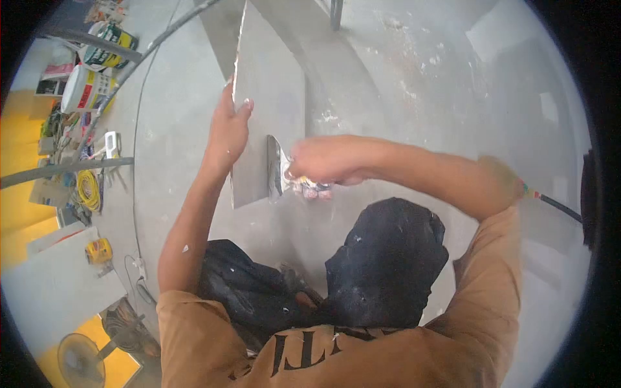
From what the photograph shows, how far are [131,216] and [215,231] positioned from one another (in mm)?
556

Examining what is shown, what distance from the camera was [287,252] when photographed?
755mm

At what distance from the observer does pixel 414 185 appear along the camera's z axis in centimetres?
21.1

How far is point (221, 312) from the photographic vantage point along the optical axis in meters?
0.330

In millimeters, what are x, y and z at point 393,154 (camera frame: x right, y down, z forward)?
(107, -49, 187)

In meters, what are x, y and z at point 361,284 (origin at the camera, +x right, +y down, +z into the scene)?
(0.090, 0.111, 0.234)

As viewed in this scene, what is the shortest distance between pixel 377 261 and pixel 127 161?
116.7 centimetres

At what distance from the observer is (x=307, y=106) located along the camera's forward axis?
0.650 m

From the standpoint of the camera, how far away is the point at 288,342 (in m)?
0.269

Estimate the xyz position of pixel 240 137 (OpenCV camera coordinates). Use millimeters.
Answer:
(-74, -89, 265)

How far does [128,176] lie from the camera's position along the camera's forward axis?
789 millimetres

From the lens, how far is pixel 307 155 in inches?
8.87

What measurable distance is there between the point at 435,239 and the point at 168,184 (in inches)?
37.52

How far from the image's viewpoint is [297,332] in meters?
0.290

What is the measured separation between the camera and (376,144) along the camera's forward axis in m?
0.188
